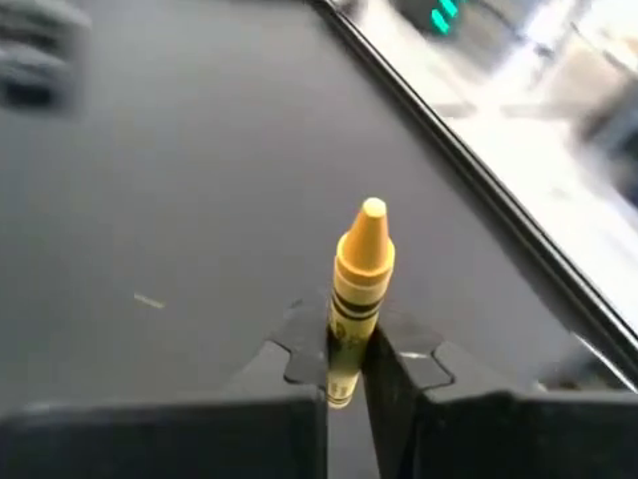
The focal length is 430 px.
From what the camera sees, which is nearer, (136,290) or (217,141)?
(136,290)

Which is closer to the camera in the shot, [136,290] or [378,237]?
[378,237]

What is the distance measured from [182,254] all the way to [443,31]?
10.997ft

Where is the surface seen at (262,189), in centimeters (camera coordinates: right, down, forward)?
(-4.5, -3.9, 33.8)

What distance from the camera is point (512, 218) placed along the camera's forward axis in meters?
0.401

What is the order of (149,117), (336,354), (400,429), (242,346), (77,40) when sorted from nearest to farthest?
(400,429) → (336,354) → (242,346) → (149,117) → (77,40)

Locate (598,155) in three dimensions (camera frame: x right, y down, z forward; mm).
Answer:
(1727, -522, 2722)

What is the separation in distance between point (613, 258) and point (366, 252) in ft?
7.817

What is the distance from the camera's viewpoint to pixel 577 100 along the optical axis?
314.0 cm

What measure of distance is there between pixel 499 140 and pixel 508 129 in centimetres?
18.6

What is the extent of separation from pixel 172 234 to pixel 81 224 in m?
0.055

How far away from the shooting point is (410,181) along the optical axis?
40.6 centimetres

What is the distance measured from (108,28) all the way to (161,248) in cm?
29.0

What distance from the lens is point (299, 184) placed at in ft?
1.170

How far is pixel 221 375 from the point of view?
0.762ft

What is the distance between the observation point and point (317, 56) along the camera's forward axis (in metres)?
0.522

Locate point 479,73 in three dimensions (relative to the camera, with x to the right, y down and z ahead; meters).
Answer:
(1.089, -1.129, 2.979)

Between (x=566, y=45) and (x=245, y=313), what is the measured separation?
12.053 ft

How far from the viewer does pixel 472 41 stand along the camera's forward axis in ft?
11.051

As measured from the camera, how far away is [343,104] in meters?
0.465

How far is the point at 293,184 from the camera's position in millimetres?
354

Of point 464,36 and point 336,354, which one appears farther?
point 464,36

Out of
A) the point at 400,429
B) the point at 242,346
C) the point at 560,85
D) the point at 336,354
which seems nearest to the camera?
the point at 400,429
